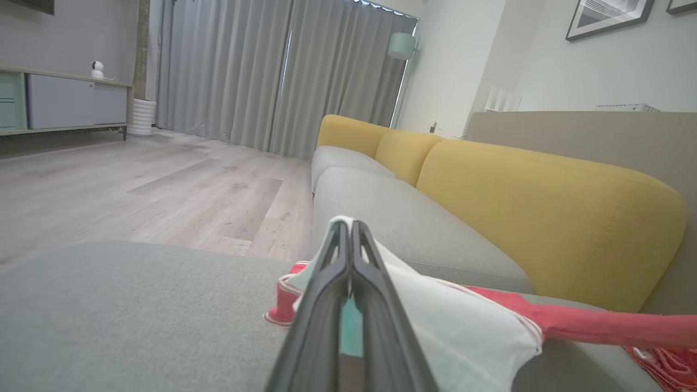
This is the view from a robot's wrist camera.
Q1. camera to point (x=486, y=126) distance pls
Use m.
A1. 1.6m

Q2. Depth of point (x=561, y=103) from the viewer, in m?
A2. 1.4m

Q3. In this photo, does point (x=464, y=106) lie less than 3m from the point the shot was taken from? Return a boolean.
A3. True

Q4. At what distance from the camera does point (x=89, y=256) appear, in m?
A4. 0.3m

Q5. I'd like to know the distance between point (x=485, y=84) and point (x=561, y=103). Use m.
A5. 0.5m

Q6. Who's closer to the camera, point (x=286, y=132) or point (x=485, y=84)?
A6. Point (x=485, y=84)

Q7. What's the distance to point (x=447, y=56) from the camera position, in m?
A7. 2.3m

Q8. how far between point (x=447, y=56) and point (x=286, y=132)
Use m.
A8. 2.1m

